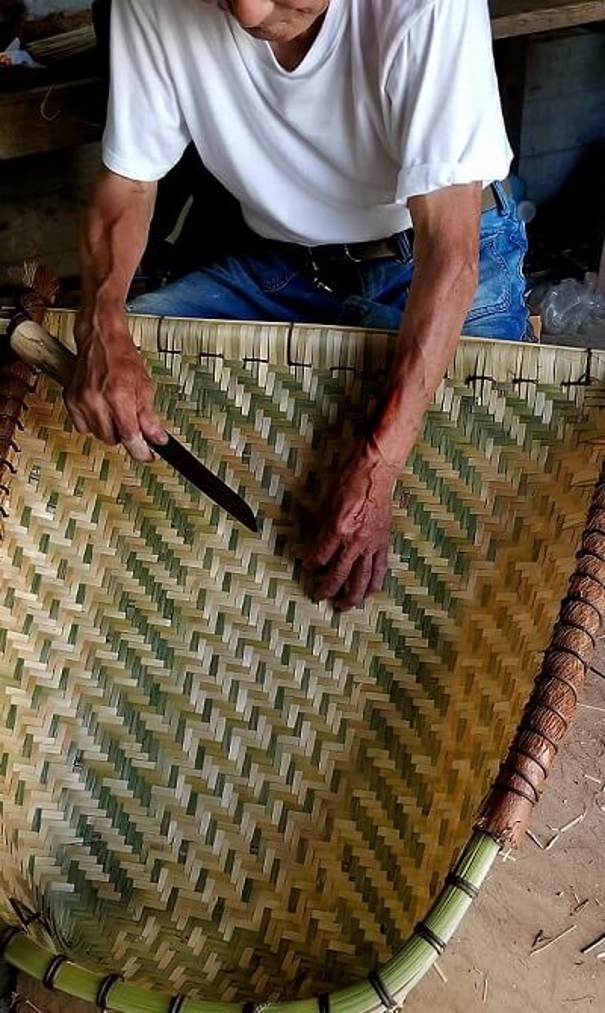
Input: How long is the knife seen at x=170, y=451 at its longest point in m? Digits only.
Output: 0.33
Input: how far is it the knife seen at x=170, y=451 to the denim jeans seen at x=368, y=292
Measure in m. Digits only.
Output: 0.33
